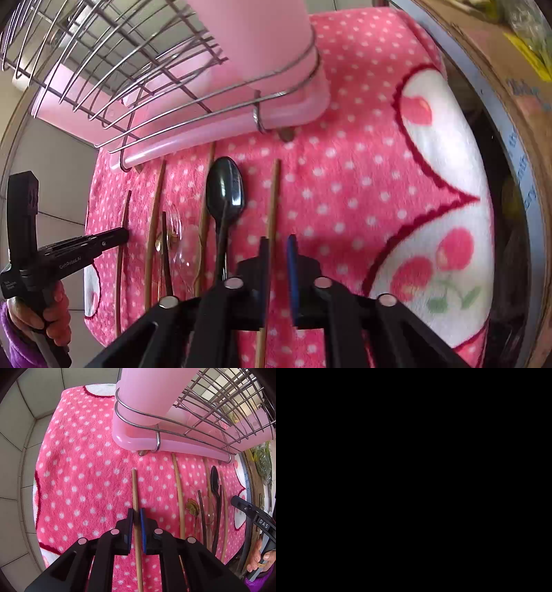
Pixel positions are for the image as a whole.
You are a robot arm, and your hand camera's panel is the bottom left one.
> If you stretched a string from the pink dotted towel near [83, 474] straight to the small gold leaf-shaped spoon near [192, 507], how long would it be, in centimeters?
15.8 centimeters
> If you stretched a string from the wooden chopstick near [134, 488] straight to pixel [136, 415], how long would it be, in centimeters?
8.3 centimeters
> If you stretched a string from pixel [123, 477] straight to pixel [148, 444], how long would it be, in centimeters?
5.0 centimeters
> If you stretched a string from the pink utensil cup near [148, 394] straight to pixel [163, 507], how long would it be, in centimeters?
12.9 centimeters
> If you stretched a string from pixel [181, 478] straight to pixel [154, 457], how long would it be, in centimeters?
5.1 centimeters
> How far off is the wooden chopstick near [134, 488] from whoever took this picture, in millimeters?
128 millimeters
